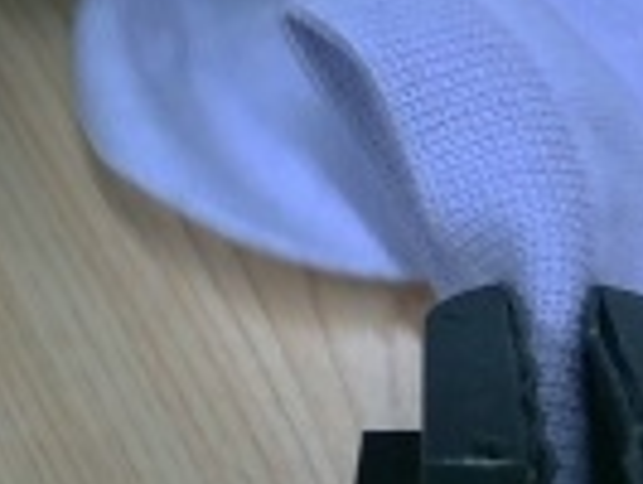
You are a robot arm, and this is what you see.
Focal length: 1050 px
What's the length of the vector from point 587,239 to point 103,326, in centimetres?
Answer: Approximately 6.5 cm
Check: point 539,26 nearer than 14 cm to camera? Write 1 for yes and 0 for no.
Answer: 1
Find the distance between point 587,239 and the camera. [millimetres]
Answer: Approximately 94 mm
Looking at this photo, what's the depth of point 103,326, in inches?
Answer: Approximately 5.3 in
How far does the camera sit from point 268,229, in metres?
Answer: Approximately 0.123 m
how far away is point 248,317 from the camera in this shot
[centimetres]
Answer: Approximately 13.1 cm
